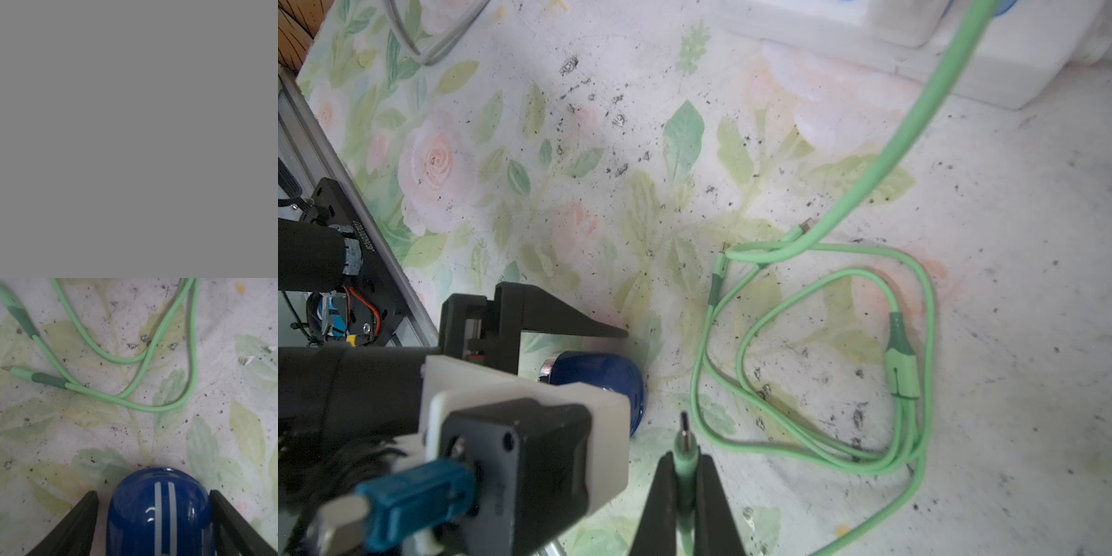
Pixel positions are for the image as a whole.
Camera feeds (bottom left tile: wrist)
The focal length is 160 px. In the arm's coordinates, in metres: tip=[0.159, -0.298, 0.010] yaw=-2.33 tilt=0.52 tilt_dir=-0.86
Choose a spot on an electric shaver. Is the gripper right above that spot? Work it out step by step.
Electric shaver: at (158, 513)
Spot straight below the gripper: (155, 500)
Offset right in the picture ≈ 0.001 m
Offset up in the picture ≈ 0.005 m (measured parallel to the ground, though from here the point appears below the landing spot)
Picture right, in the arm's axes = (cos(yaw), sin(yaw)) = (cos(-2.33), sin(-2.33)) = (-0.688, -0.725)
Picture up, in the arm's axes = (-sin(yaw), cos(yaw)) = (0.725, -0.688)
Move = offset right · picture right + offset up · picture up = 0.001 · (-0.688, -0.725) + 0.005 · (0.725, -0.688) = (0.003, -0.004) m
Target = tip + move = (0.159, -0.298) + (0.003, -0.004) = (0.162, -0.302) m
Length of the move = √(0.003² + (-0.004)²) = 0.005 m
Lined up (within 0.02 m)? 0.005 < 0.02, so yes
